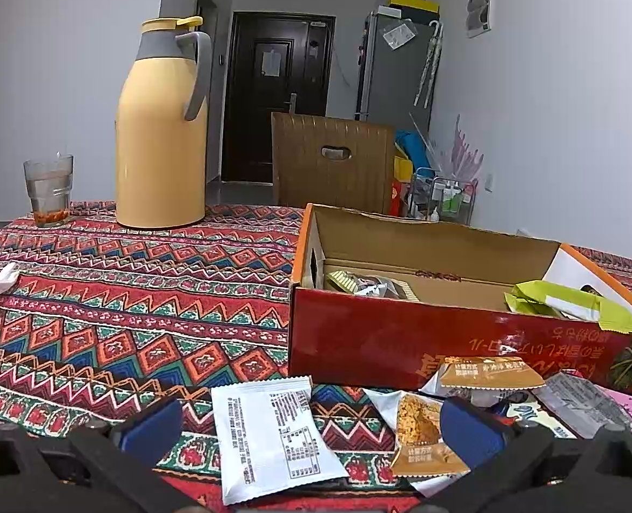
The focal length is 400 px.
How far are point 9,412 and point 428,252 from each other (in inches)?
17.20

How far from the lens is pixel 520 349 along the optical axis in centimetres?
24.5

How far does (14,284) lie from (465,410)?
17.10 inches

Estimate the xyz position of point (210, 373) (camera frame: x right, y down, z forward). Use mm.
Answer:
(-72, 79, 259)

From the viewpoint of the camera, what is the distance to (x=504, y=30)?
1.678 metres

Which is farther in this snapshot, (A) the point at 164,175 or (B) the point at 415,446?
(A) the point at 164,175

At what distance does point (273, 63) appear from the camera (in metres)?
4.377

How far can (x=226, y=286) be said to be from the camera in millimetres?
391

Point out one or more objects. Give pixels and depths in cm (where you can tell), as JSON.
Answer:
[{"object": "white packet", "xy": [276, 448], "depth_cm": 18.7}, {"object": "orange snack packet", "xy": [419, 434], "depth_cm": 18.8}, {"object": "yellow thermos jug", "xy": [160, 129], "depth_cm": 49.9}, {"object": "glass", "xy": [49, 189]}, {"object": "red cardboard box", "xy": [427, 340], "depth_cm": 24.5}]

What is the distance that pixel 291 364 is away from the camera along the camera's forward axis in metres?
0.259

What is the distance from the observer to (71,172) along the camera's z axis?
543 millimetres

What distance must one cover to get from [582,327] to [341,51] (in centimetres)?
477.4

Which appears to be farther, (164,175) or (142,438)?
(164,175)

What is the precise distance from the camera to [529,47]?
4.780ft

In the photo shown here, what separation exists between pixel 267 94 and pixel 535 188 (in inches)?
147.69

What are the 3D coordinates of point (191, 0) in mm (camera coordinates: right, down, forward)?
(-1016, -2171, 2772)

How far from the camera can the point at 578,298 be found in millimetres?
285

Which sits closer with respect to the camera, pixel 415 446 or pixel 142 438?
pixel 142 438
